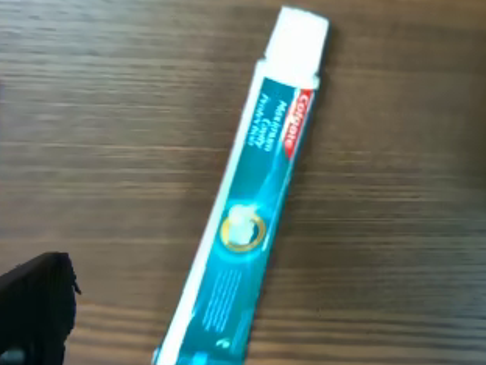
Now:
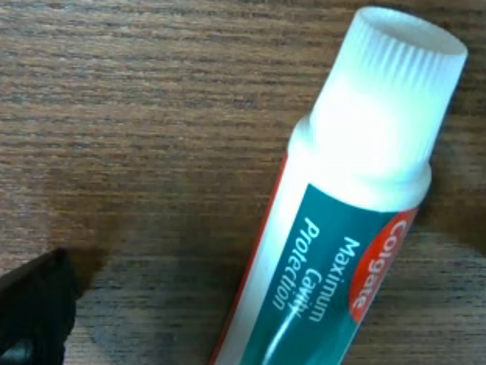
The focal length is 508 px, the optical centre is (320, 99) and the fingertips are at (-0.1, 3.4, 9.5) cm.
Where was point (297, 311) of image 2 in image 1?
[258, 144]
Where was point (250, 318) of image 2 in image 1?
[236, 156]
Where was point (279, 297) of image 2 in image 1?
[251, 138]
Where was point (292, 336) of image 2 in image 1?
[256, 161]
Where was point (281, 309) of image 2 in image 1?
[251, 145]
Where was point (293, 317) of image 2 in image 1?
[257, 149]
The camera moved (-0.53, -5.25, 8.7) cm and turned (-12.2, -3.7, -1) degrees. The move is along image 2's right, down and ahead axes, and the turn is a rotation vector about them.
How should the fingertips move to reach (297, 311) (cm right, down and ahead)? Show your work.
Same point in image 1: (258, 144)
Lens distortion: small
Without the rotation = (258, 144) rotated by (12.2, 3.7, 1) degrees = (291, 35)
Parallax in y = 35 - 311 = -276 px
Pixels from centre = 35 - 99 = -64 px
Depth = (focal length * move down - pixels from centre * move ahead) / parallax = (508 * (-5.25) - (-64) * 8.7) / (-276) = (-2667 - (-556.8)) / (-276) = -2110.2 / (-276) = 7.6 cm
Right of the camera = (x - centre x) * depth / focal length = (297 - 320) * 7.6 / 508 = -0.3 cm
Down from the camera = (y - centre y) * depth / focal length = (311 - 99) * 7.6 / 508 = 3.2 cm
From the fingertips = (right, down, depth) - fingertips = (-0.3, 3.2, 7.6) - (-0.1, 3.4, 9.5) = (-0.2, -0.2, -1.9) cm
Between the fingers? yes
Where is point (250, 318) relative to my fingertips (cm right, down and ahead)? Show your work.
Same point in image 1: (236, 156)
Lens distortion: small
Without the rotation = (236, 156) rotated by (12.2, 3.7, 1) degrees = (270, 46)
Parallax in y = 46 - 318 = -272 px
Pixels from centre = 46 - 99 = -53 px
Depth = (focal length * move down - pixels from centre * move ahead) / parallax = (508 * (-5.25) - (-53) * 8.7) / (-272) = (-2667 - (-461.1)) / (-272) = -2205.9 / (-272) = 8.1 cm
Right of the camera = (x - centre x) * depth / focal length = (250 - 320) * 8.1 / 508 = -1.1 cm
Down from the camera = (y - centre y) * depth / focal length = (318 - 99) * 8.1 / 508 = 3.5 cm
From the fingertips = (right, down, depth) - fingertips = (-1.1, 3.5, 8.1) - (-0.1, 3.4, 9.5) = (-1.0, 0.1, -1.4) cm
Between the fingers? yes
